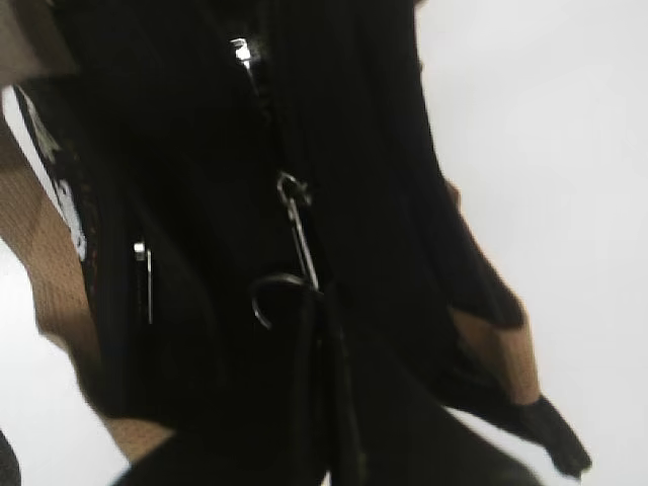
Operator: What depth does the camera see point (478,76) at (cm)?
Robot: 34.4
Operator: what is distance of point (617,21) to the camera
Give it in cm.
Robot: 37.2
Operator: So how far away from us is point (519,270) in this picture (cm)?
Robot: 35.5
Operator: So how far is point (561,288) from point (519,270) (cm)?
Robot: 3.7
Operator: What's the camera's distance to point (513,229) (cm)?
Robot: 35.3
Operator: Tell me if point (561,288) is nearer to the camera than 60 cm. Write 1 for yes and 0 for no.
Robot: 1
